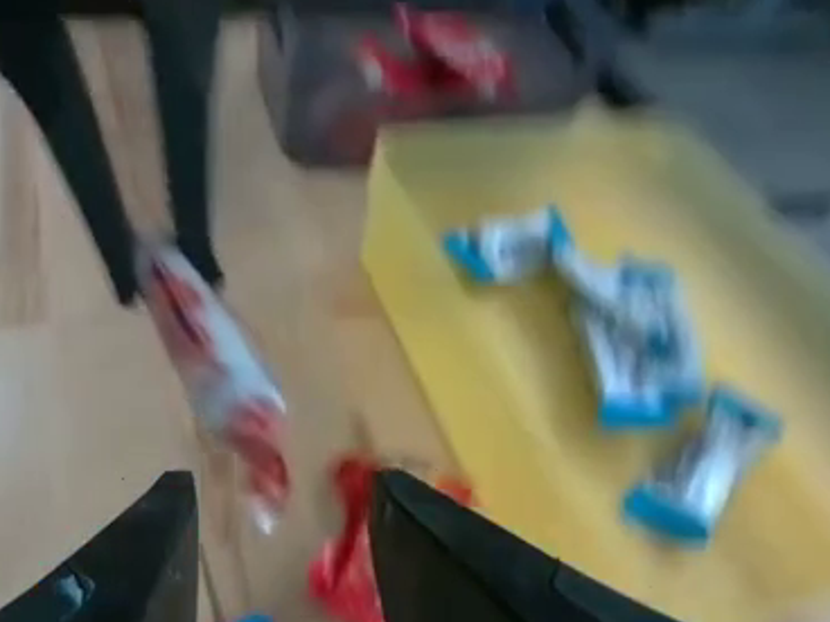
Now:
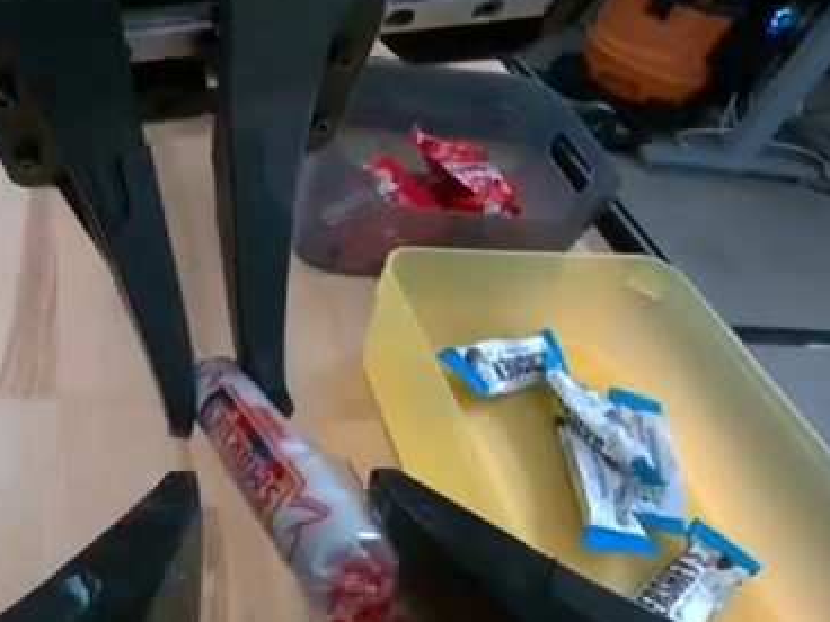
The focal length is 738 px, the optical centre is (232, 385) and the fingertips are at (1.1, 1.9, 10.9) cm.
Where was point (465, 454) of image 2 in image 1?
[476, 345]
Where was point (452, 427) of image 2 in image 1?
[460, 318]
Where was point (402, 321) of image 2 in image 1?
[399, 212]
